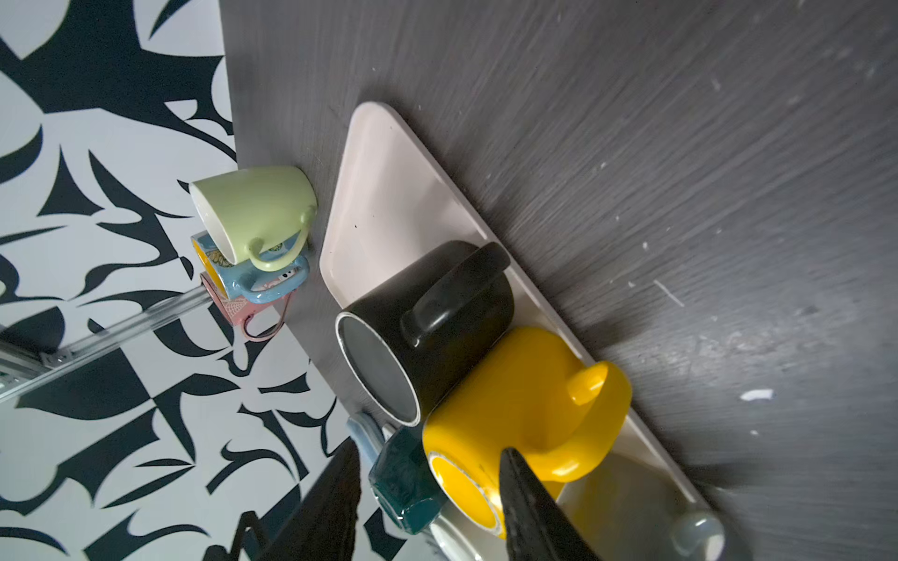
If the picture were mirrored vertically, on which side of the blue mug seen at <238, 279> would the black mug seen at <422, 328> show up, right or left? right
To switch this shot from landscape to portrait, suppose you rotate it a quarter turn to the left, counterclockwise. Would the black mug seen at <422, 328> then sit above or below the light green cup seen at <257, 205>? above
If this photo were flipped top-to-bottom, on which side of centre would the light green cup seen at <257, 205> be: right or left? left
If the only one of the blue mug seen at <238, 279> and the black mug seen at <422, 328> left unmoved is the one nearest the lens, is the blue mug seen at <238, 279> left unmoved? no
